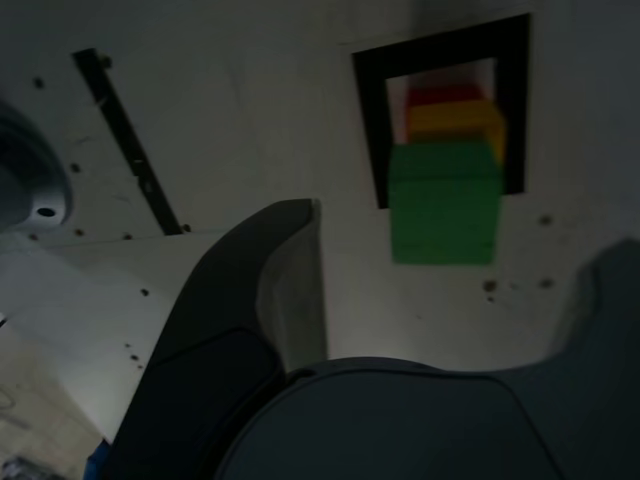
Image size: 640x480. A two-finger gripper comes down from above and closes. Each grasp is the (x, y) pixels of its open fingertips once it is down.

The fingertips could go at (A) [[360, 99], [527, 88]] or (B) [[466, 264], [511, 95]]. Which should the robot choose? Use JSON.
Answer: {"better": "B", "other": "misses"}

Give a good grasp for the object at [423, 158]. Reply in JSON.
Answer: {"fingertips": [[367, 188], [515, 182]]}

